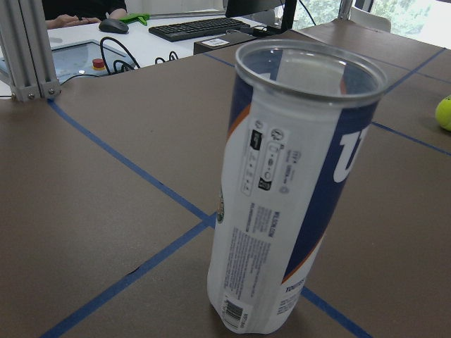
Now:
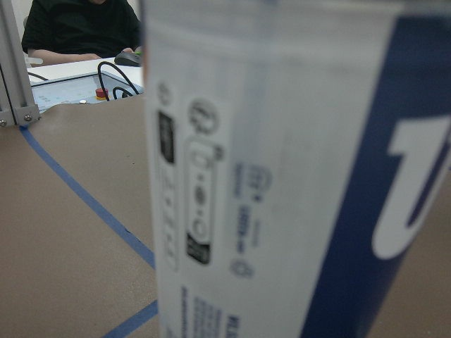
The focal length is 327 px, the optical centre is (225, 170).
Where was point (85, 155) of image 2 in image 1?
[110, 125]
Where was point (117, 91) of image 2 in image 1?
[117, 63]
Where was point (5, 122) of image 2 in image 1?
[33, 96]
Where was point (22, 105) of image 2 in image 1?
[46, 80]
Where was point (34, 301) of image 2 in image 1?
[108, 231]
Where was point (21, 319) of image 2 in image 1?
[102, 241]
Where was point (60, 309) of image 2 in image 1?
[128, 235]
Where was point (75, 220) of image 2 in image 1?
[119, 175]
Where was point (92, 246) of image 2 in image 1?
[138, 194]
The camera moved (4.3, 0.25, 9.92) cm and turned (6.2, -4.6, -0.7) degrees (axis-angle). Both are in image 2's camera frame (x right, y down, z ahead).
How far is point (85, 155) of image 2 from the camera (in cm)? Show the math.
In image 1: (110, 125)
Lens distortion: small
With the camera's turn undone = (110, 125) rotated by (-6.2, 4.6, 0.7) degrees = (140, 160)
Shift in x = 140 − 85 = 55 px
Pixels from centre = 140 − 225 = -85 px
Depth = (focal length × move right − pixels from centre × move ahead) / shift = (327 × 4.3 − (-85) × 9.92) / 55 = (1406.1 − (-843.2)) / 55 = 2249.3 / 55 = 40.9 cm
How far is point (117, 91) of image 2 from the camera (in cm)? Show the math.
In image 1: (117, 63)
Lens distortion: small
With the camera's turn undone = (117, 63) rotated by (-6.2, 4.6, 0.7) degrees = (149, 102)
Shift in x = 149 − 117 = 32 px
Pixels from centre = 149 − 225 = -76 px
Depth = (focal length × move right − pixels from centre × move ahead) / shift = (327 × 4.3 − (-76) × 9.92) / 32 = (1406.1 − (-753.92)) / 32 = 2160.02 / 32 = 67.5 cm
